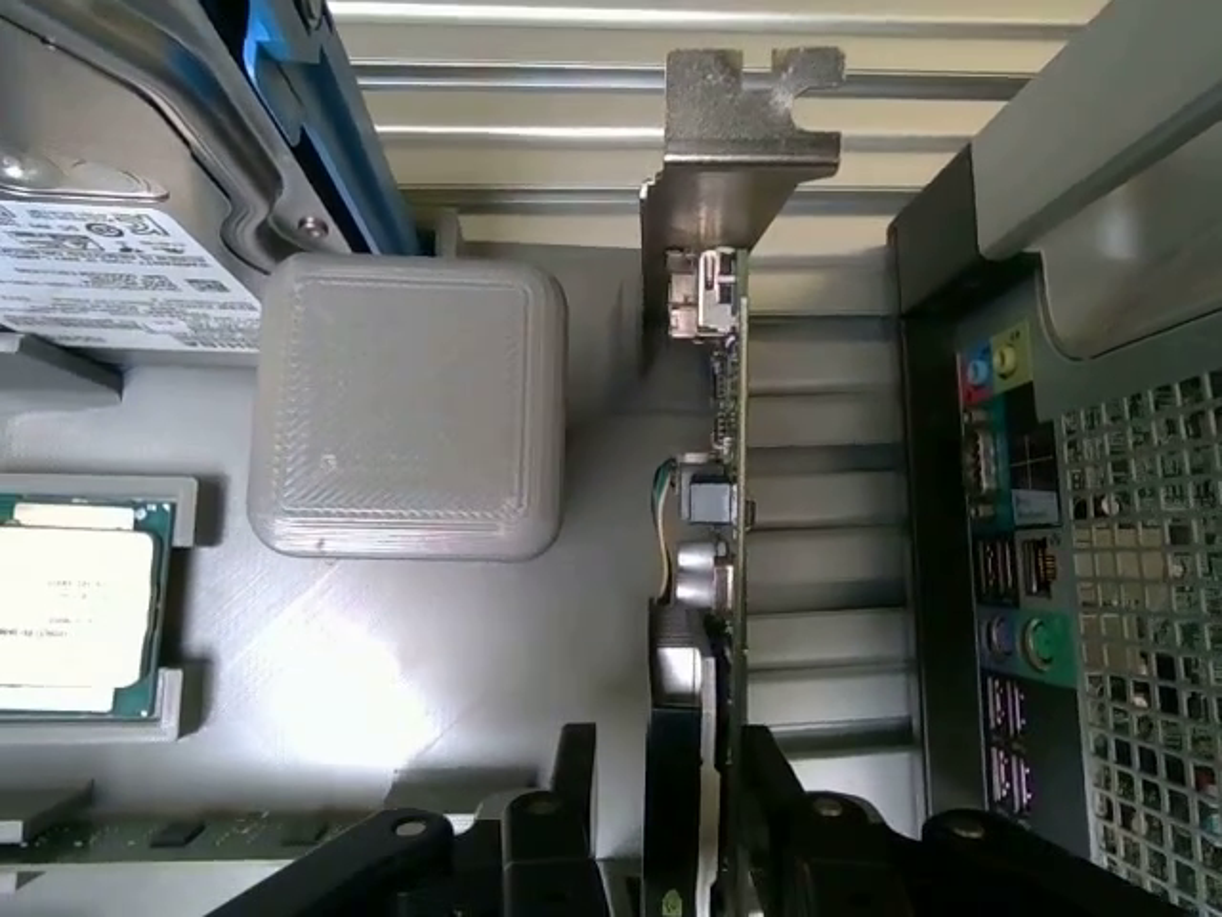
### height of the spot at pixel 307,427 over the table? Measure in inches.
About 5.5 inches.

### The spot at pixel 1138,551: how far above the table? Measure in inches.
About 3.0 inches.

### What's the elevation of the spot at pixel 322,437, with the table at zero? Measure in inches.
About 5.5 inches.

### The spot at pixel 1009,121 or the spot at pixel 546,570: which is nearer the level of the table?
The spot at pixel 546,570.

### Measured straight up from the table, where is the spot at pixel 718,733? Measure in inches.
About 3.4 inches.

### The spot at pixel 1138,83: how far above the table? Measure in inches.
About 4.0 inches.

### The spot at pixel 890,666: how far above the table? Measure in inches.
About 0.0 inches.

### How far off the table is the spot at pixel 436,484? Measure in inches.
About 5.6 inches.

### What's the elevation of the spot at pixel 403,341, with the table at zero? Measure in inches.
About 5.6 inches.

